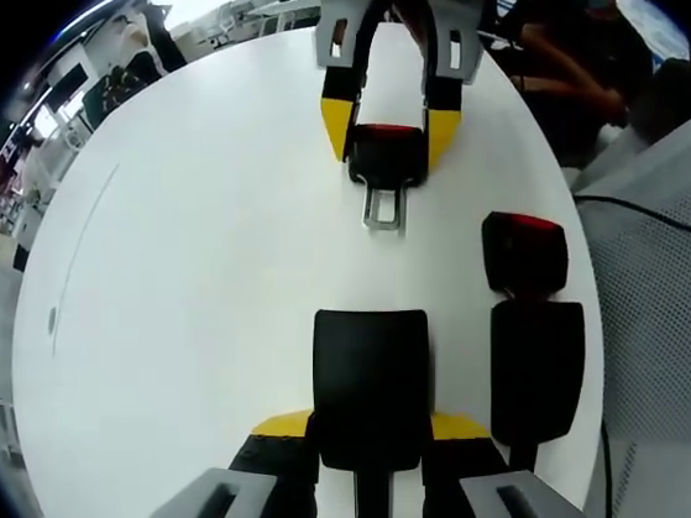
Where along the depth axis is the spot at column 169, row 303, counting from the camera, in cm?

Around 15.5 cm.

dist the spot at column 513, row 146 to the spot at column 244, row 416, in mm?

Around 290 mm.

